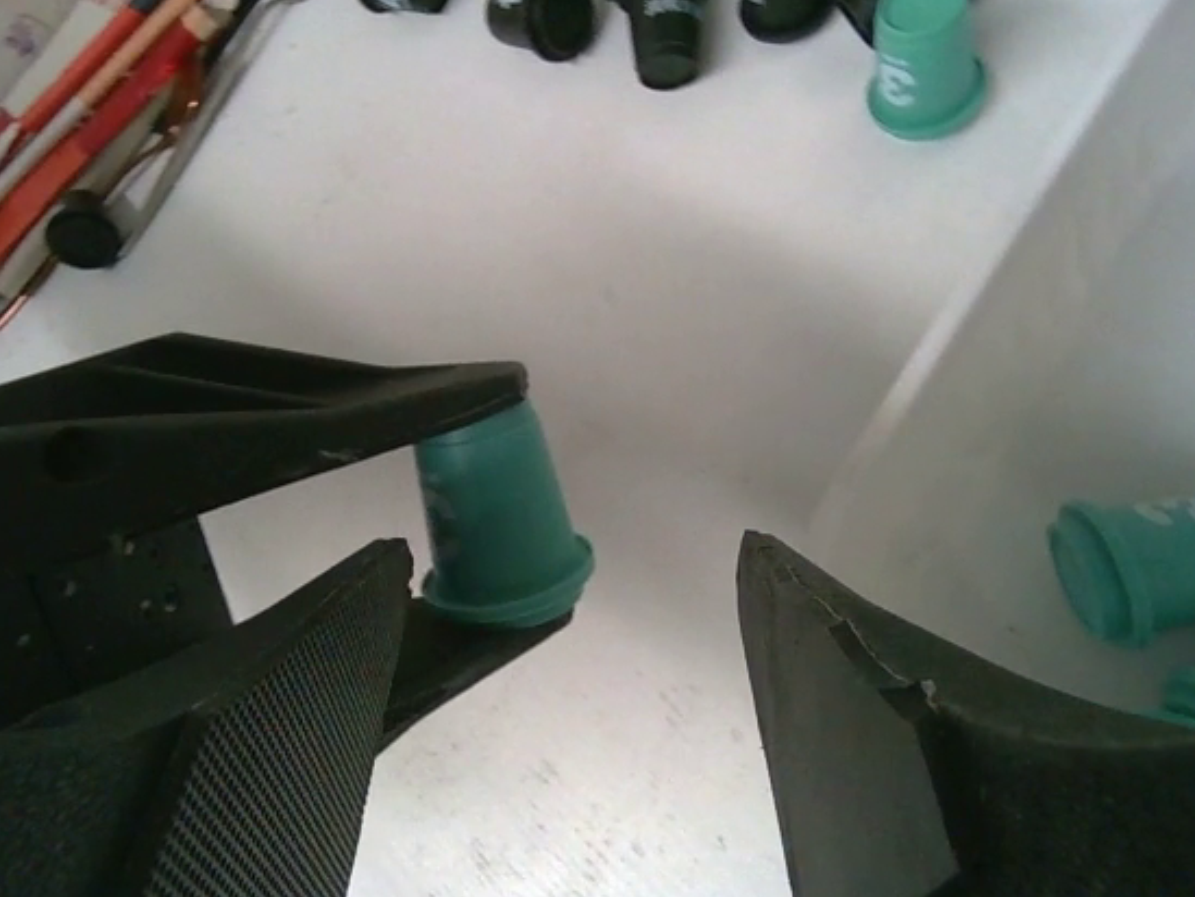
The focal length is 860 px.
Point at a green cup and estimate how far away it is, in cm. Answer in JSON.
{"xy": [926, 92], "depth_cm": 26.2}
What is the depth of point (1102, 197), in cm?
22.2
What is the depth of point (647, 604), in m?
0.273
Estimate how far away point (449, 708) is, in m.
0.293
